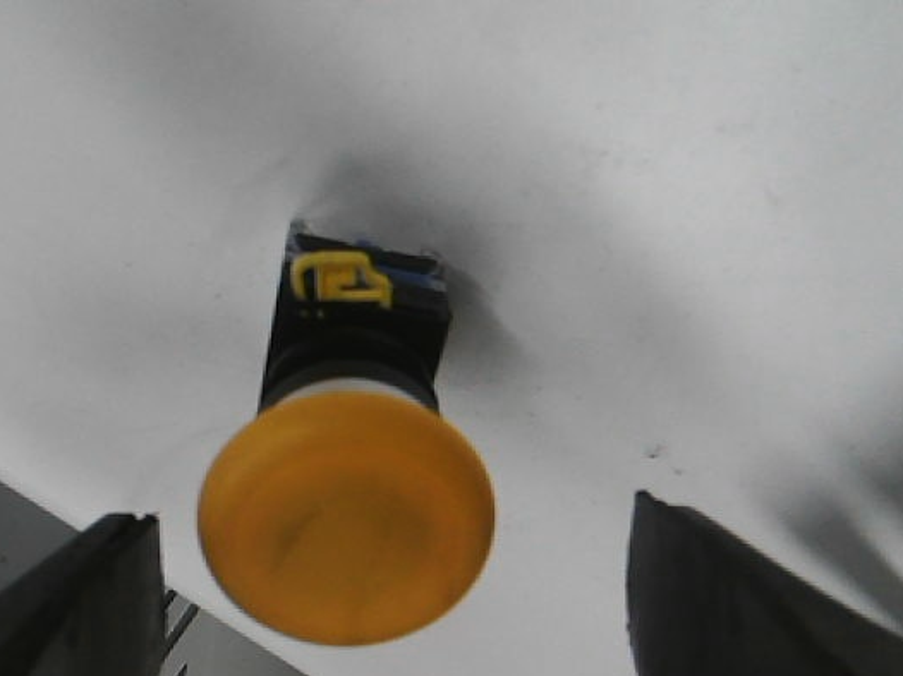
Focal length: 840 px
Input: What depth would a depth sensor at the camera report for the yellow button at (345, 507), in meters? Answer in JSON.
Output: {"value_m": 0.11}
Input: Do you know how wide the yellow button at (345, 507) is, in meters? Answer in JSON.
Output: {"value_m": 0.04}
